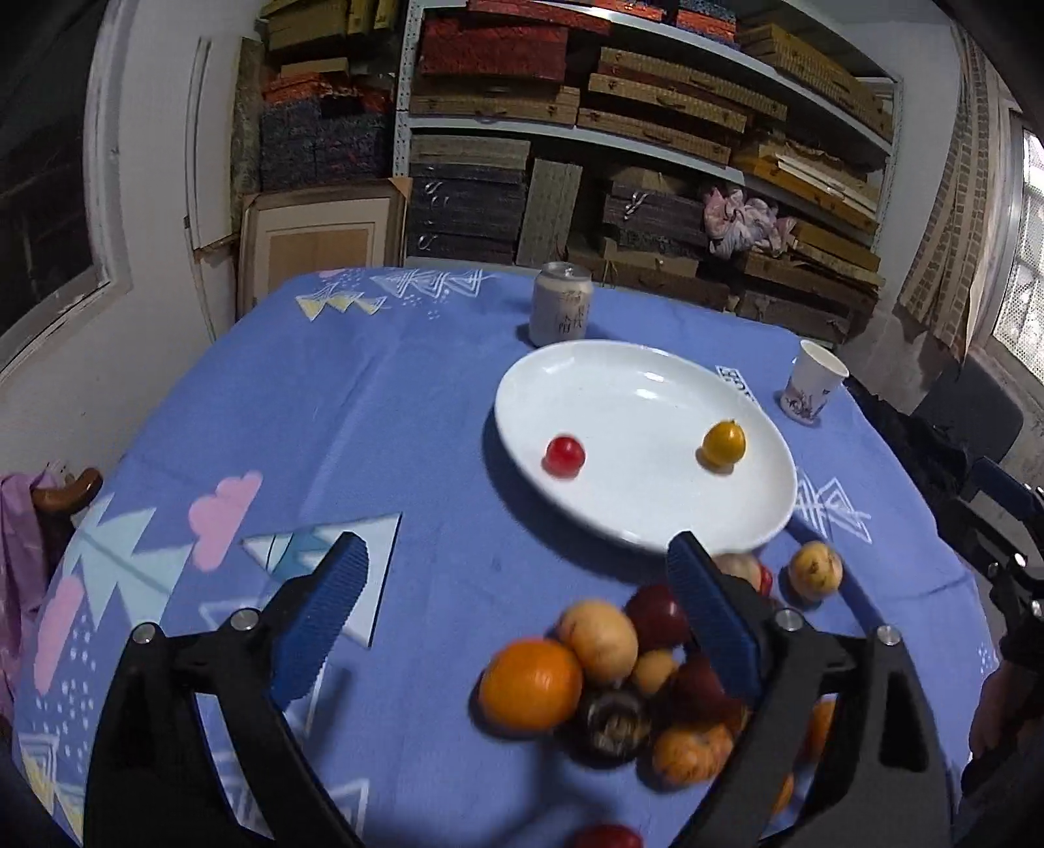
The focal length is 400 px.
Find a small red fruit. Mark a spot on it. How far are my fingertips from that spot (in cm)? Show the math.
Where the fingertips would meet: pixel (514, 534), depth ≈ 13.1 cm
Small red fruit: pixel (565, 456), depth ≈ 27.0 cm
Forward = object depth - fingertip depth = 27.0 - 13.1 = 13.9 cm
Right of the fingertips ≈ 3.4 cm
Down from the fingertips ≈ -1.6 cm
Total distance = sqrt(forward^2 + right^2 + down^2) = sqrt(13.9^2 + 3.4^2 + (-1.6)^2) = 14.4 cm
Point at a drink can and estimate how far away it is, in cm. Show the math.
Pixel: (562, 303)
Opposite edges: (532, 301), (589, 309)
Span in the image = sqrt((589 - 532)^2 + (309 - 301)^2) = 58 px
True span ≈ 6.1 cm
Distance from the camera = focal length * true span / span in the image = 400 * 6.1 / 58 = 42.1 cm
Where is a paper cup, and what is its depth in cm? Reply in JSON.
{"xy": [813, 383], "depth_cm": 36.0}
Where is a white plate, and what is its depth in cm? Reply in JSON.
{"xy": [653, 515], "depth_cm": 26.2}
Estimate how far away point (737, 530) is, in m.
0.248
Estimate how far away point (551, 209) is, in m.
1.204
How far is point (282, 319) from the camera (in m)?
0.430
